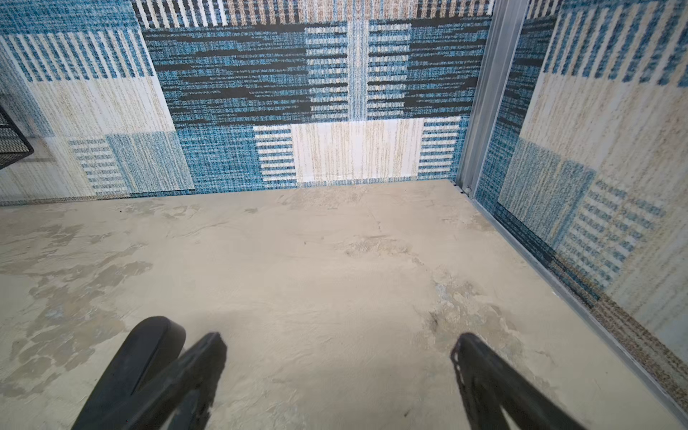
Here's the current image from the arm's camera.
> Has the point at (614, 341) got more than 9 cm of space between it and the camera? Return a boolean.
True
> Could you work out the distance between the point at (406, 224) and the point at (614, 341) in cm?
22.9
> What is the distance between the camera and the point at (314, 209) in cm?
40.7
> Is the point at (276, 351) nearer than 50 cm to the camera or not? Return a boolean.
True
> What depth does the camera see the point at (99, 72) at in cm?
39.8
